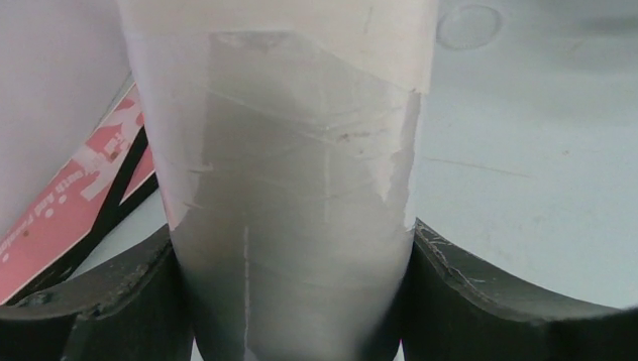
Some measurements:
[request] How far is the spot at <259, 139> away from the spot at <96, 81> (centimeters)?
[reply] 70.9 centimeters
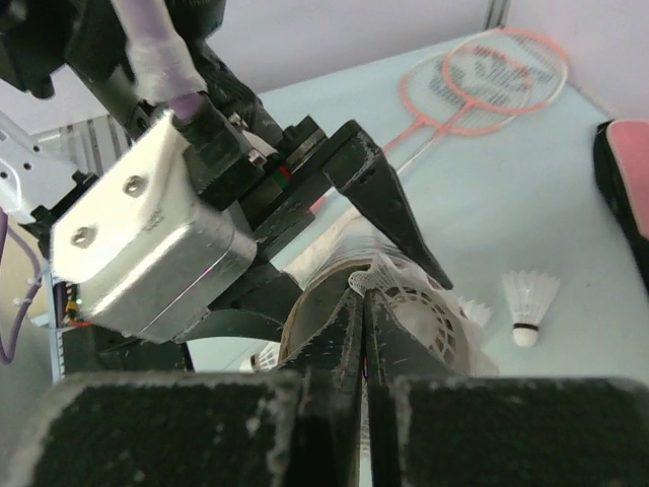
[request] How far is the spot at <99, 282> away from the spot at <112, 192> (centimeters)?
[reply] 2.5 centimeters
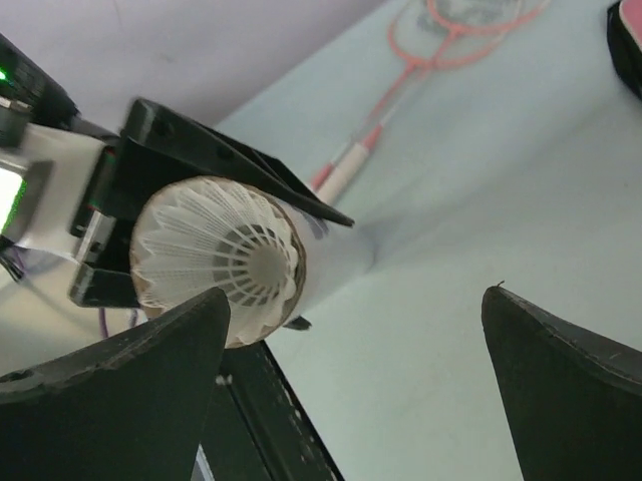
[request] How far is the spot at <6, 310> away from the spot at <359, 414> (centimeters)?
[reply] 62.2 centimeters
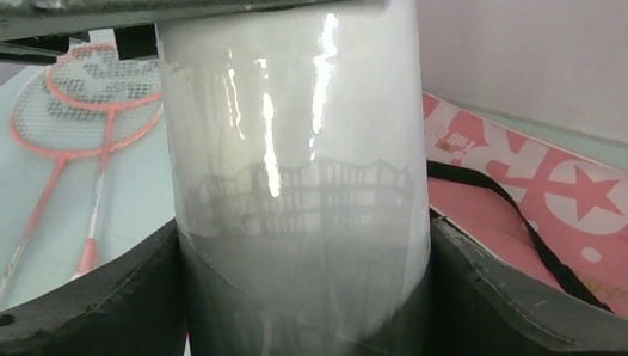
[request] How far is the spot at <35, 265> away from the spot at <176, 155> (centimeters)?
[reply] 48.1 centimeters
